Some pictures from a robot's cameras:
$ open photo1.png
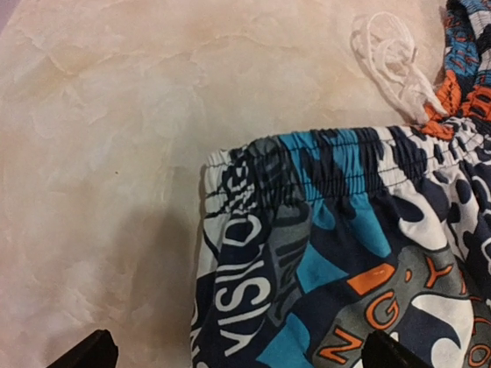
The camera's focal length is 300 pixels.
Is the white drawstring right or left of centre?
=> Right.
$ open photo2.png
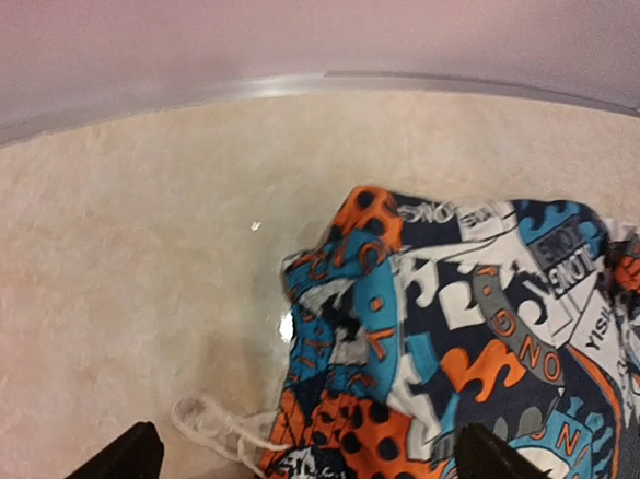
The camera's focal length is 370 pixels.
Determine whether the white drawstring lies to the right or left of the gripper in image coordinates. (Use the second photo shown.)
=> Left.
